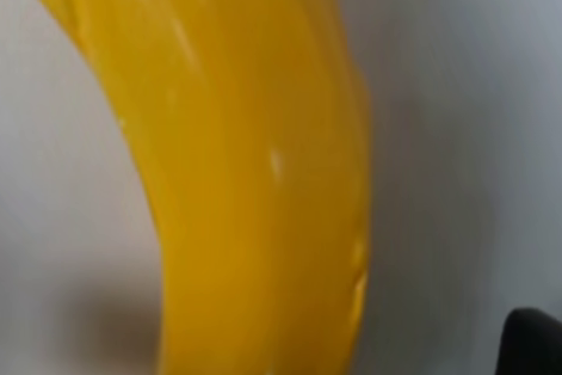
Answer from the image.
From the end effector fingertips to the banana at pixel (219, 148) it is 1.7in.
